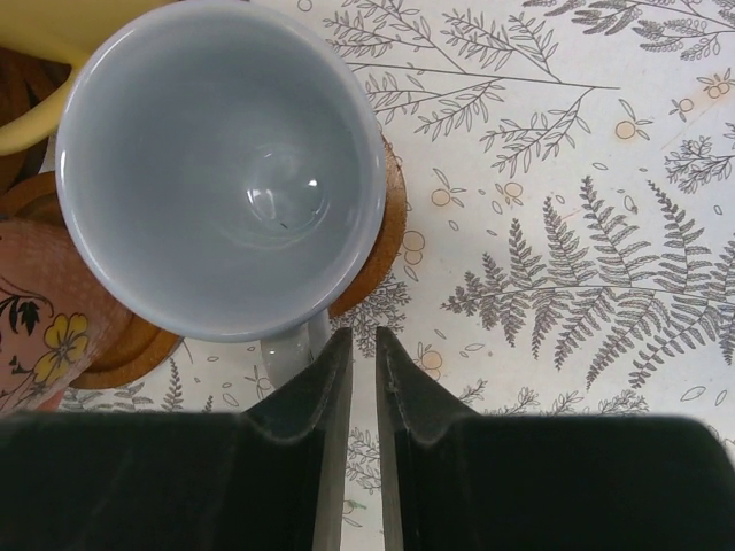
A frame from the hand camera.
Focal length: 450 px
- point <502, 100> camera depth: 20.4 centimetres
- camera-to-point <627, 25> distance: 19.6 centimetres
- point <85, 187> / point <502, 100> distance: 17.1 centimetres
- point <157, 324> camera depth: 11.9 centimetres
- point <234, 340> depth estimate: 12.0 centimetres
- point-to-point distance point <157, 324>–point <226, 239>: 4.4 centimetres
- point <226, 239> z-depth: 15.4 centimetres
